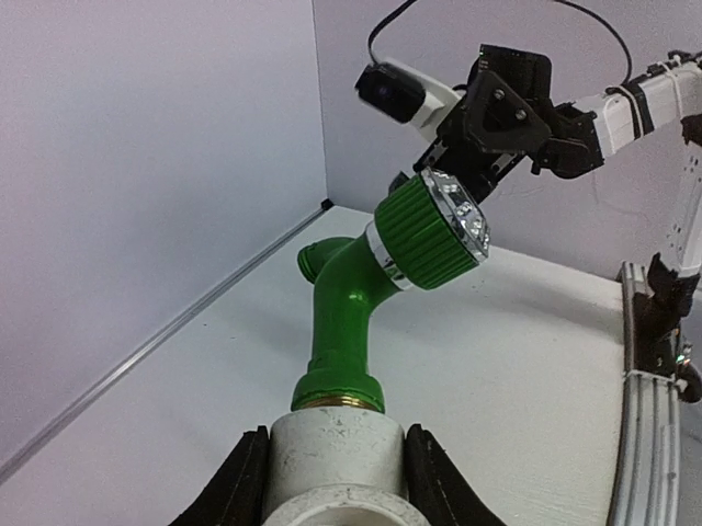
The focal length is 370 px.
If the white fitting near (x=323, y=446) and the ribbed green knob were lined up directly in front of the lens without changing how far each is from it, which would stay fully visible, the ribbed green knob or the white fitting?
a) the white fitting b) the ribbed green knob
a)

If the white fitting is ranked as less distant from the camera than the ribbed green knob, is that ranking correct or wrong?
a) correct b) wrong
a)

